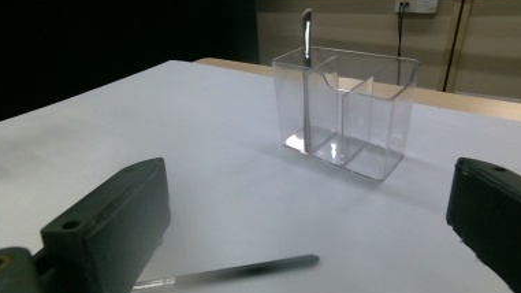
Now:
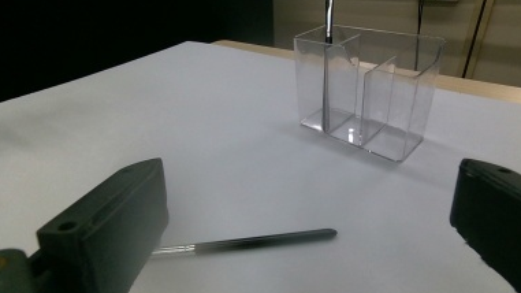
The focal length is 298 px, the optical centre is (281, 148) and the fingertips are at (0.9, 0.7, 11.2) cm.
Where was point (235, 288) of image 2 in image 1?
out of view
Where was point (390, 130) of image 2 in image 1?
[371, 149]
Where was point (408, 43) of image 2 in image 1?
[384, 63]
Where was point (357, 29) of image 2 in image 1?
[336, 51]
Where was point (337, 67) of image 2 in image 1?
[316, 89]
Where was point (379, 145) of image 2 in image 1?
[360, 165]
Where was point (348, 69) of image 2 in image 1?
[326, 91]
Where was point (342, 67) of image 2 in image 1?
[321, 89]
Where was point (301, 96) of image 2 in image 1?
[282, 117]
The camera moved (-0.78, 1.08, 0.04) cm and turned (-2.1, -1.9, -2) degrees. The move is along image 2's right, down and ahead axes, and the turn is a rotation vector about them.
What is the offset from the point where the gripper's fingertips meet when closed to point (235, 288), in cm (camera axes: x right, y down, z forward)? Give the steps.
Match in image 1: out of view, so can't triangulate
Depth by eye ≈ 19.0 cm
Right of the camera = (x - centre x) * depth / focal length = (235 - 281) * 19.0 / 298 = -2.9 cm
Down from the camera = (y - centre y) * depth / focal length = (288 - 148) * 19.0 / 298 = 8.9 cm
From the fingertips = (right, down, depth) - fingertips = (-2.9, 8.9, 19.0) - (0.9, 0.7, 11.2) = (-3.8, 8.2, 7.8) cm
Between the fingers? no
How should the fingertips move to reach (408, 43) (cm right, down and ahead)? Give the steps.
Match in image 1: (384, 63)
Lens distortion: small, but there's too little parallax to triangulate reliably
Depth by eye ≈ 27.2 cm
Right of the camera ≈ 11.7 cm
Down from the camera ≈ -9.7 cm
From the fingertips = (right, down, depth) - fingertips = (11.7, -9.7, 27.2) - (0.9, 0.7, 11.2) = (10.8, -10.4, 16.0) cm
Between the fingers? no
